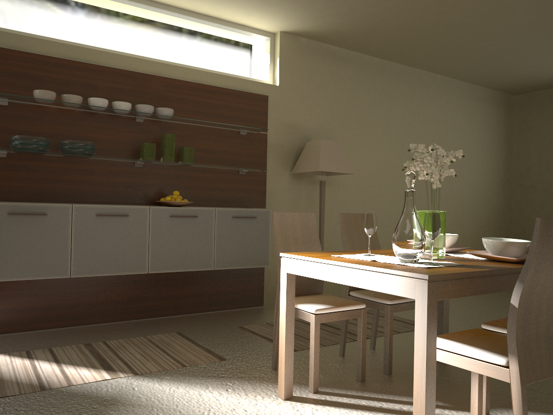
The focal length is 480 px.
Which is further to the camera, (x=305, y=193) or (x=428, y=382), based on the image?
(x=305, y=193)

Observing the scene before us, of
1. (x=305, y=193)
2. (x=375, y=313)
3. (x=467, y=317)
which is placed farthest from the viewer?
(x=305, y=193)

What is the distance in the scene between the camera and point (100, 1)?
432 cm

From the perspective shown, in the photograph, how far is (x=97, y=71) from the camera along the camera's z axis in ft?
13.6

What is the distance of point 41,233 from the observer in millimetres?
3600

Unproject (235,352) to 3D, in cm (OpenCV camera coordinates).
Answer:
(-29, 104, 343)

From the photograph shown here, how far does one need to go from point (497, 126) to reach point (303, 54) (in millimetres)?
3841

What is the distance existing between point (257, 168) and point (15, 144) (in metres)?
2.29

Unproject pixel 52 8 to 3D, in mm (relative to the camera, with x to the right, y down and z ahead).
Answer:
(-1914, -1697, 4095)

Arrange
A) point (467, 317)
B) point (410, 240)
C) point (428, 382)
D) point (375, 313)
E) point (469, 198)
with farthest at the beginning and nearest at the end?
point (469, 198), point (467, 317), point (375, 313), point (410, 240), point (428, 382)

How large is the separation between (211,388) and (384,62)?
482cm

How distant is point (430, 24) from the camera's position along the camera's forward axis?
4.97 m

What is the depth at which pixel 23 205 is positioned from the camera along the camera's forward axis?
11.6 feet

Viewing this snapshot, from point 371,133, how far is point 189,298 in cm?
306

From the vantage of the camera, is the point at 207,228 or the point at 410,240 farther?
the point at 207,228

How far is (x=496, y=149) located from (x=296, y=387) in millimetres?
6140

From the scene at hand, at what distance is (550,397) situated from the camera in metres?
2.70

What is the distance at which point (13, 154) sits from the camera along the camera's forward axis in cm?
380

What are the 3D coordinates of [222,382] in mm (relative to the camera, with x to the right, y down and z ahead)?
(-320, 1034, 2825)

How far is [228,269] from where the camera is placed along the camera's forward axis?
16.0ft

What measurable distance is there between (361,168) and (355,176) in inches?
5.6

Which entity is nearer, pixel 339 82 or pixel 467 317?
pixel 467 317

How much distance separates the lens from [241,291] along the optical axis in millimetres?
4958
